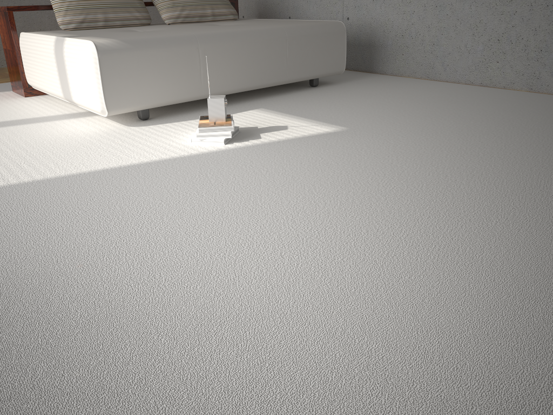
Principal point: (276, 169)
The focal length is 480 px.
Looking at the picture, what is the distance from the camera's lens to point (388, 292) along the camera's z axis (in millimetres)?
1237

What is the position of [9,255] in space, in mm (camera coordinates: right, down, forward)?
(-821, 267, 1471)

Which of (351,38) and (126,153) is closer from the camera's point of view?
(126,153)

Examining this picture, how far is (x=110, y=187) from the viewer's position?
1989mm

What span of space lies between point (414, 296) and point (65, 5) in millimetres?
3617

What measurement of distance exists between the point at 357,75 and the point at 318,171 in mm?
2640

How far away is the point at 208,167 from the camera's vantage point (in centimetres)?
218

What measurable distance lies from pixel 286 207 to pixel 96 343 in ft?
2.76

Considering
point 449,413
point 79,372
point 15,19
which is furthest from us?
point 15,19

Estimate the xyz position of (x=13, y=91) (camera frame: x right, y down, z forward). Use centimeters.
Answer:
(-233, -69, 423)

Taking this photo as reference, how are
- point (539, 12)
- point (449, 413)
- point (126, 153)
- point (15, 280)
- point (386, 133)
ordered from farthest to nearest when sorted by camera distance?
1. point (539, 12)
2. point (386, 133)
3. point (126, 153)
4. point (15, 280)
5. point (449, 413)

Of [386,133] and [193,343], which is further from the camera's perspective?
[386,133]

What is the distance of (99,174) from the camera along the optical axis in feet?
7.01

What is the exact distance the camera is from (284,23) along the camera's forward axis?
12.8 feet

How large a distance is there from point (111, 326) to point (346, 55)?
4.17 metres

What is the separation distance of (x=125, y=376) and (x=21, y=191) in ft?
4.23

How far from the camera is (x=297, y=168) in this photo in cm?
214

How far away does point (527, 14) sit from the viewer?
3479mm

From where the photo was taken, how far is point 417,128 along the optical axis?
271 centimetres

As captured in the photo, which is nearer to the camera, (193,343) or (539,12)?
(193,343)

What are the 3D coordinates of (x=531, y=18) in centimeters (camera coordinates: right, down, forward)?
(185, -109, 347)

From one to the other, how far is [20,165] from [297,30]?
7.24ft

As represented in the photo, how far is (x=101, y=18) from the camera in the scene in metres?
3.88
